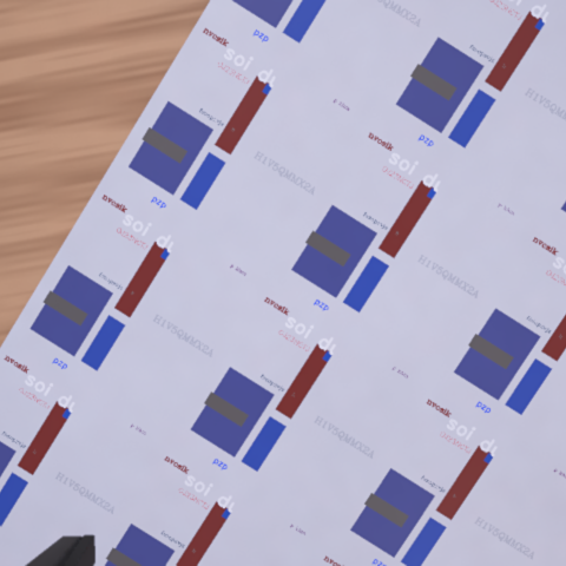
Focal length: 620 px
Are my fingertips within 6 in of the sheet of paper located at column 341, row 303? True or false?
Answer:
true
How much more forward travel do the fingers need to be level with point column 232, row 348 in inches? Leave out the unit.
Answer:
4.3
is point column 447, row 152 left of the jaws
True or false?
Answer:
false
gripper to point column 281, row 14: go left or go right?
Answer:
left
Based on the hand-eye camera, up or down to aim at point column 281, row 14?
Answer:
up
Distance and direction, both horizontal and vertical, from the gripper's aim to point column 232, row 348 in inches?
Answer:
1.3 to the left, 0.6 up
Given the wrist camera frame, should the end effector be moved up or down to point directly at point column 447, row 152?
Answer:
up
